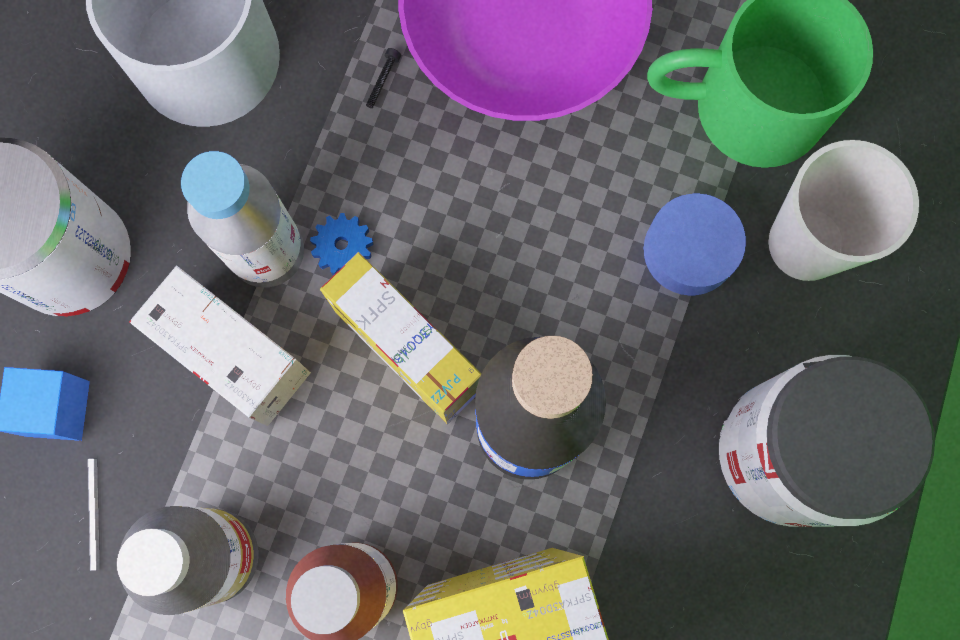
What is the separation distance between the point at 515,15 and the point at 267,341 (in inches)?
10.04

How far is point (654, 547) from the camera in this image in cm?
65.7

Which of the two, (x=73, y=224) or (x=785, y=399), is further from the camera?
(x=73, y=224)

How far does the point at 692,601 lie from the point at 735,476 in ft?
0.257

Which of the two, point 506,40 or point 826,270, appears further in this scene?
point 506,40

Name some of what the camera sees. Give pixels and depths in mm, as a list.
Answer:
- bolt [391,58]: 700 mm

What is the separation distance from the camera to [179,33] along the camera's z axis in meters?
0.709

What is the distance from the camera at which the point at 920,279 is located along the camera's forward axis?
68.5 cm

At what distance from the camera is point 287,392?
0.654m

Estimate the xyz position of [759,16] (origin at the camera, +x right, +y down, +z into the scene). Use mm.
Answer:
(159, -172, 658)

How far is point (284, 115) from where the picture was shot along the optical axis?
27.69 inches

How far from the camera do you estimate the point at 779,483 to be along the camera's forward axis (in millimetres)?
564

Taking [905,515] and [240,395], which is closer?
[240,395]

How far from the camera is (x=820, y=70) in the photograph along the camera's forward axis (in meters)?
0.692

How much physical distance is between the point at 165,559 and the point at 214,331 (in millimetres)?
136

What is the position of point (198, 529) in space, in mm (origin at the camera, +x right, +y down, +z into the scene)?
(-137, 102, 563)

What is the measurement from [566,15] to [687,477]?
0.287 meters

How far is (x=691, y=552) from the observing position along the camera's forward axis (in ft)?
2.155
